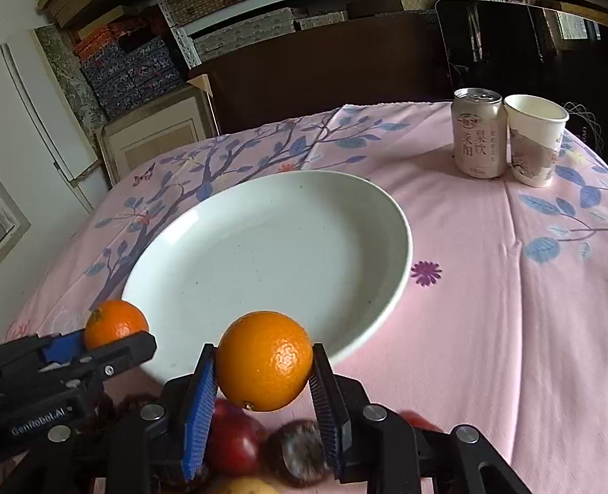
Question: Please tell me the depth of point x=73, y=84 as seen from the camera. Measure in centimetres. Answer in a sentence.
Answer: In camera coordinates, point x=73, y=84 has a depth of 110.1 cm.

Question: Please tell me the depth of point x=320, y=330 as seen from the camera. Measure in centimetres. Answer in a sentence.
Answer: In camera coordinates, point x=320, y=330 has a depth of 21.9 cm.

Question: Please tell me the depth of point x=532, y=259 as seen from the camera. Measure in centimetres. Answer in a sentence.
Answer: In camera coordinates, point x=532, y=259 has a depth of 21.4 cm.

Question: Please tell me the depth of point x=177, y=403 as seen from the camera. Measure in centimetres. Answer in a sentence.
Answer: In camera coordinates, point x=177, y=403 has a depth of 7.8 cm.

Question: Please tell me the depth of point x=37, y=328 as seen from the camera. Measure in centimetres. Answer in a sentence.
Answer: In camera coordinates, point x=37, y=328 has a depth of 30.7 cm.

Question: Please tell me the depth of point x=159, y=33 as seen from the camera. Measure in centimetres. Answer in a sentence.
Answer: In camera coordinates, point x=159, y=33 has a depth of 105.7 cm.

